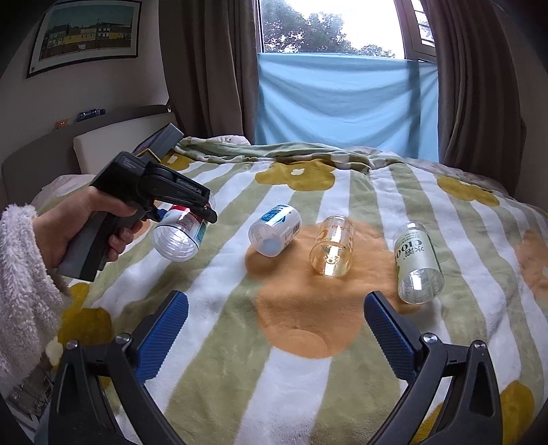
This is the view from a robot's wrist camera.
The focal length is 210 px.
Prompt: Between the claim that the blue-label cup at 276,229 is further left than the green-label cup at 416,262 and the claim that the green-label cup at 416,262 is further left than the blue-label cup at 276,229, which is correct, the first claim or the second claim?
Response: the first claim

Prompt: From the camera's view, which side of the blue-label cup at 276,229 faces away from the green-label cup at 416,262, right or left, so a sideways reach there won't hit the green-label cup at 416,262?
Response: left

Prompt: Would the green-label cup at 416,262 take up less of the picture if it were relocated to the blue-label cup at 276,229's position?
Response: yes

